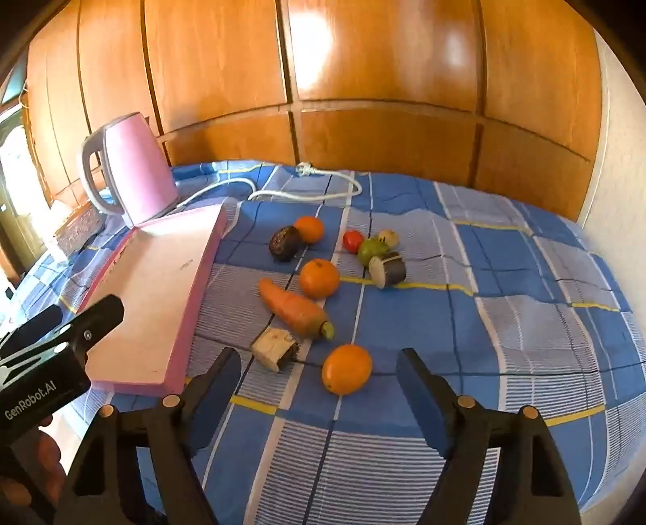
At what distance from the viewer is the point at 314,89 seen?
380mm

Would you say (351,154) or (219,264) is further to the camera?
(351,154)

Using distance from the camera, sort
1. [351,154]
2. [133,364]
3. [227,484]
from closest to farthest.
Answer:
[227,484] → [133,364] → [351,154]

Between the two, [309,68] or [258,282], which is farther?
[309,68]

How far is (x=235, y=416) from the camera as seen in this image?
0.523ft

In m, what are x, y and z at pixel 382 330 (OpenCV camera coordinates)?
(0.058, 0.043, 0.213)

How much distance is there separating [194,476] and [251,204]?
37.9cm

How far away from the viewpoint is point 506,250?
0.908 feet

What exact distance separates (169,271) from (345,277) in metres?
0.228

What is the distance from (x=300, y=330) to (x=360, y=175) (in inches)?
14.73

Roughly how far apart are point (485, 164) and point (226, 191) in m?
0.544

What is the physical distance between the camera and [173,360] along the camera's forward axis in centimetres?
16.6

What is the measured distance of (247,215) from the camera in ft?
1.206

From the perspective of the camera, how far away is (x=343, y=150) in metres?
0.463

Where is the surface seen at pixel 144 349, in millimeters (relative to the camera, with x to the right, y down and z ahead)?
(-176, 69, 202)

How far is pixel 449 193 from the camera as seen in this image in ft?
1.314

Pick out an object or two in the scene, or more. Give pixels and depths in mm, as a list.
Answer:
- blue checked cloth [464,323]: 206 mm
- dark round fruit [284,242]: 281 mm
- carrot [292,309]: 208 mm
- pale chunk [274,348]: 177 mm

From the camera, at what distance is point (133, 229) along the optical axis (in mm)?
344
